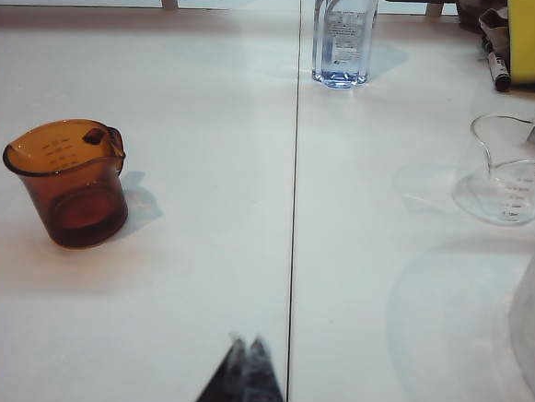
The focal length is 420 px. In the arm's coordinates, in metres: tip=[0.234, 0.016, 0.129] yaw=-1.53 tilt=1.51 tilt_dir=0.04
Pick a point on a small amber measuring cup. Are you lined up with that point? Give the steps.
Small amber measuring cup: pixel (92, 210)
Where the gripper would land if it went straight down: below the image
Error right in the image ≈ -0.112 m
Error up in the image ≈ 0.140 m
Image right, in the arm's axes = (cos(yaw), sin(yaw)) = (cos(-1.53), sin(-1.53)) = (0.041, -0.999)
Image up, in the arm's axes = (-sin(yaw), cos(yaw)) = (0.999, 0.041)
Move = error right × image right + error up × image up = -0.112 × (0.041, -0.999) + 0.140 × (0.999, 0.041) = (0.135, 0.118) m
New position = tip + move = (0.234, 0.016) + (0.135, 0.118) = (0.369, 0.134) m
Distance to move = √(0.135² + 0.118²) = 0.179 m
Lined up (within 0.02 m)? 0.179 ≥ 0.02, so no
